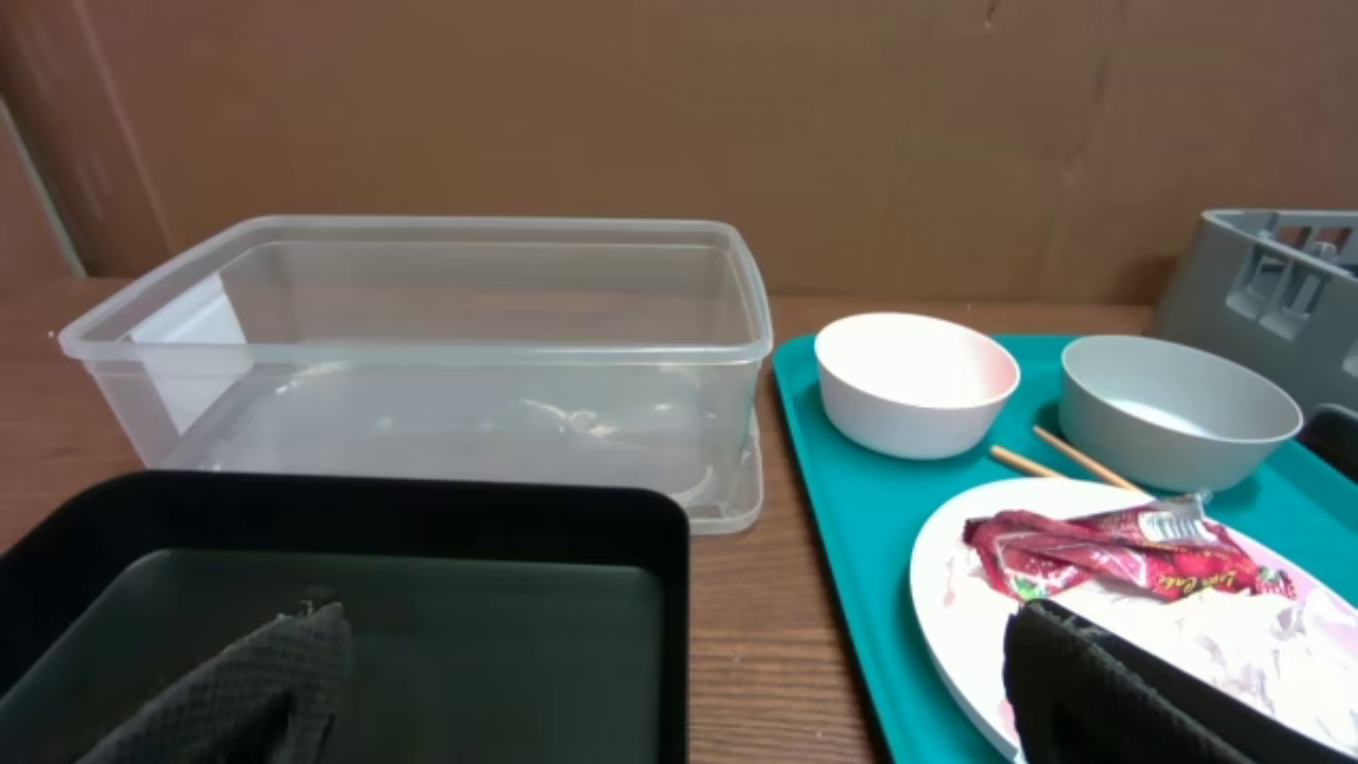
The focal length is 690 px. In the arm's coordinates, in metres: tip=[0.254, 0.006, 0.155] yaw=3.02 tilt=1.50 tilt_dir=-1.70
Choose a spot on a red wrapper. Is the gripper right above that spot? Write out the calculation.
Red wrapper: pixel (1153, 544)
Where the gripper would land: below the picture
Error right in the picture ≈ 0.212 m
Error up in the picture ≈ 0.158 m
Picture right, in the arm's axes = (cos(yaw), sin(yaw)) = (cos(3.02), sin(3.02)) = (-0.993, 0.121)
Picture up, in the arm's axes = (-sin(yaw), cos(yaw)) = (-0.121, -0.993)
Move = error right × picture right + error up × picture up = 0.212 × (-0.993, 0.121) + 0.158 × (-0.121, -0.993) = (-0.230, -0.131) m
New position = tip + move = (0.254, 0.006) + (-0.230, -0.131) = (0.024, -0.125) m
Distance to move = √((-0.230)² + (-0.131)²) = 0.265 m
Lined up (within 0.02 m)? 0.265 ≥ 0.02, so no
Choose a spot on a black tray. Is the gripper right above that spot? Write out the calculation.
Black tray: pixel (506, 584)
Where the gripper would land: below the picture
Error right in the picture ≈ -0.072 m
Error up in the picture ≈ 0.161 m
Picture right, in the arm's axes = (cos(yaw), sin(yaw)) = (cos(3.02), sin(3.02)) = (-0.993, 0.121)
Picture up, in the arm's axes = (-sin(yaw), cos(yaw)) = (-0.121, -0.993)
Move = error right × picture right + error up × picture up = -0.072 × (-0.993, 0.121) + 0.161 × (-0.121, -0.993) = (0.052, -0.169) m
New position = tip + move = (0.254, 0.006) + (0.052, -0.169) = (0.306, -0.163) m
Distance to move = √(0.052² + (-0.169)²) = 0.177 m
Lined up (within 0.02 m)? 0.177 ≥ 0.02, so no
